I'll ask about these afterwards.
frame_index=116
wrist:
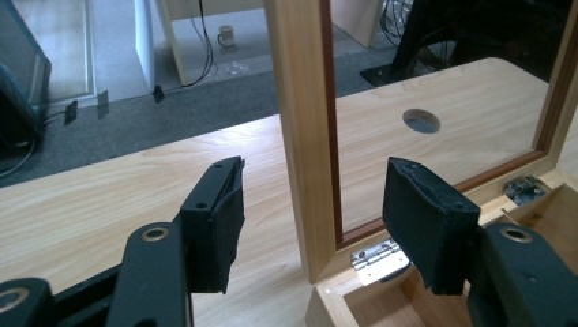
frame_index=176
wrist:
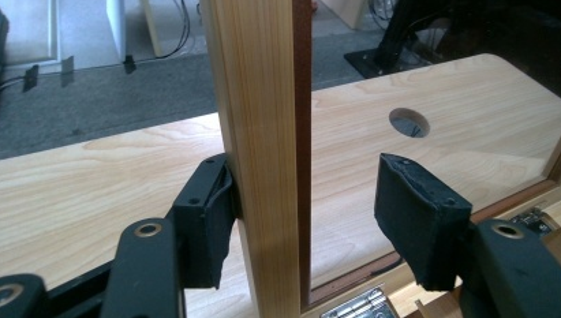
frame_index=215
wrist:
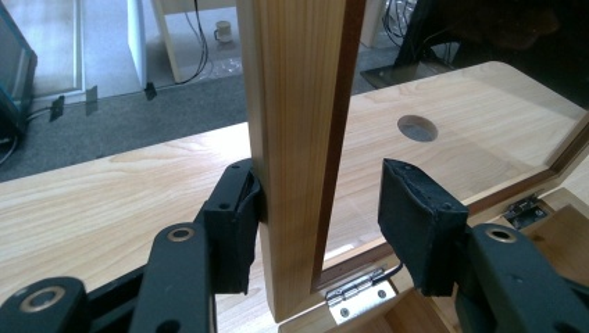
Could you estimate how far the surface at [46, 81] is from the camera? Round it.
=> Roughly 1.5 metres.
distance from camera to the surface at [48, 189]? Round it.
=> Approximately 0.3 metres.
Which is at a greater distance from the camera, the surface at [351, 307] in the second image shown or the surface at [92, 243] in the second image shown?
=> The surface at [92, 243] in the second image shown.
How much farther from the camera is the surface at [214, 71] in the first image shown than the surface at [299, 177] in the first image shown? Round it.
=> 1.5 metres.
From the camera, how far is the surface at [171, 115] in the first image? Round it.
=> 1.4 metres or so.
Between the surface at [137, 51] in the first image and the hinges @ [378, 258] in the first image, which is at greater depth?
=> The farther one is the surface at [137, 51] in the first image.
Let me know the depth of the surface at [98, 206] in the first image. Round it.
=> Close to 0.3 metres.
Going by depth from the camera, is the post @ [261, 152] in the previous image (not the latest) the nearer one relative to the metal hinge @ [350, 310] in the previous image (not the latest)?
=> yes
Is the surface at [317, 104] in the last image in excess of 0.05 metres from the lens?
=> yes
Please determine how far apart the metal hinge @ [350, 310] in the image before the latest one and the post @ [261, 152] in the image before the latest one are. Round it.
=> Around 0.1 metres.
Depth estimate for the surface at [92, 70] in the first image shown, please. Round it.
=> That's 1.6 metres.
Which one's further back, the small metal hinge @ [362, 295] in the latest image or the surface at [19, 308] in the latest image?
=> The small metal hinge @ [362, 295] in the latest image, by depth.
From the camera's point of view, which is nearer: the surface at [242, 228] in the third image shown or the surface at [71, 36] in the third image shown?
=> the surface at [242, 228] in the third image shown
